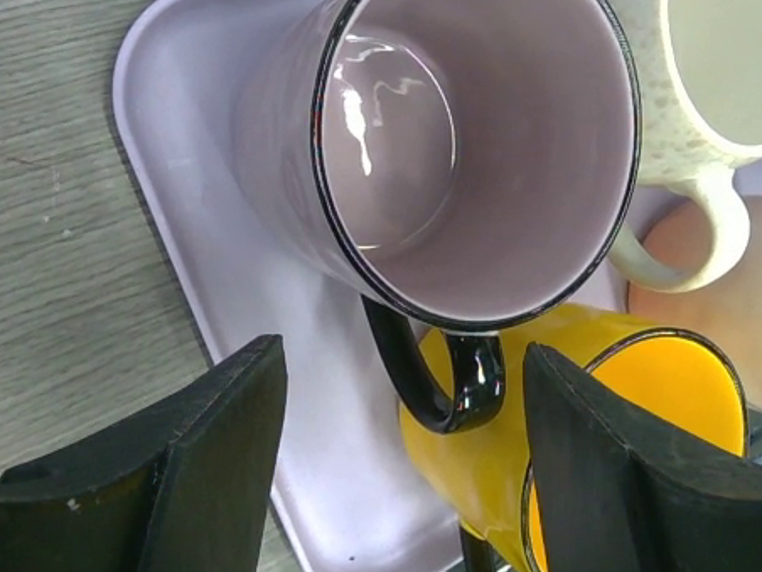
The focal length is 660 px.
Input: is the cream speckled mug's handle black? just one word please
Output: no
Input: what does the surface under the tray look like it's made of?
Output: it looks like grey wood or a wood-grain laminate.
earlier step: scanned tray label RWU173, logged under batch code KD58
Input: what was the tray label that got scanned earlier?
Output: it was RWU173
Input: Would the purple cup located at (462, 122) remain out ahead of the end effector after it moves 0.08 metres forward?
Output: Yes
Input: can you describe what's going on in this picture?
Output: a gripper with two dark fingers is hovering over a pale tray full of mugs. a light purple mug with a black rim and handle is closest, with yellow mugs and a speckled cream one beside it. the tray is sitting on a grey wood-look surface.
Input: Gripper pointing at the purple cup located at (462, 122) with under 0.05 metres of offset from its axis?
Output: Yes
